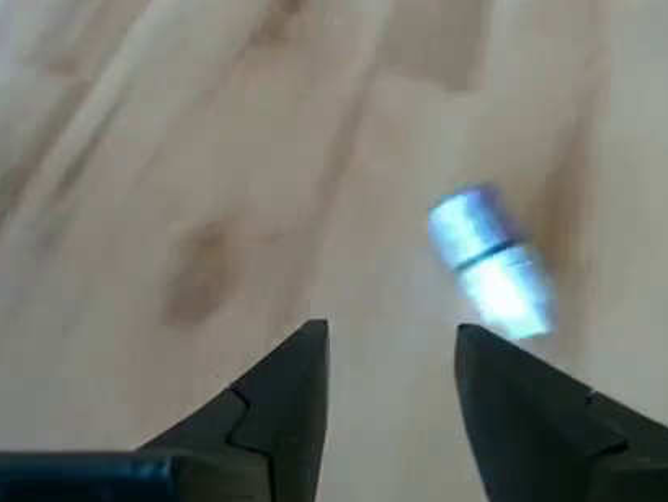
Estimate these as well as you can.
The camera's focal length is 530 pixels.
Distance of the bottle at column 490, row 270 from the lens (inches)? 6.2 in
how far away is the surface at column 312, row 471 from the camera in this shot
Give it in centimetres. 8.5 cm
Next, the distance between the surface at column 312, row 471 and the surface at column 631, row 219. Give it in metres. 0.162 m
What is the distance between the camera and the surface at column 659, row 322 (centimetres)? 17.3 cm
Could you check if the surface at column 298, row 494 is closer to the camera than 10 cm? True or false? True
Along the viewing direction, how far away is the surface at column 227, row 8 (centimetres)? 22.3 cm
